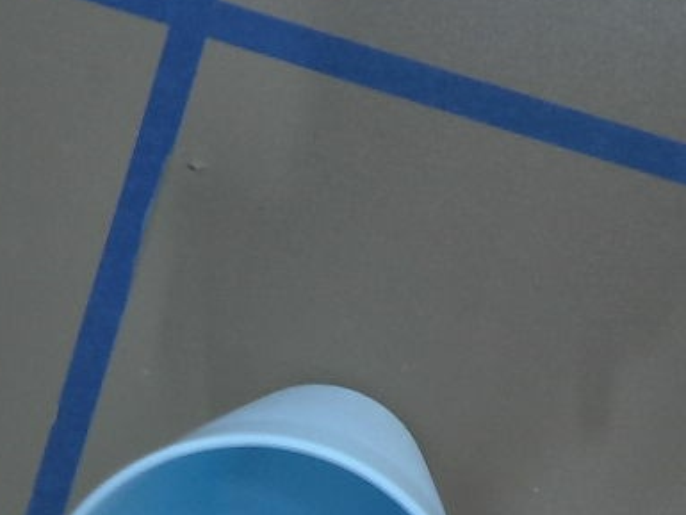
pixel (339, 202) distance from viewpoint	21.3 cm
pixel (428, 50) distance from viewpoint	20.8 cm
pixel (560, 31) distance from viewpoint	20.4 cm
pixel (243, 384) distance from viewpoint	22.0 cm
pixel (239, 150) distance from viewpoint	21.5 cm
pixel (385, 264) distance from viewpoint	21.3 cm
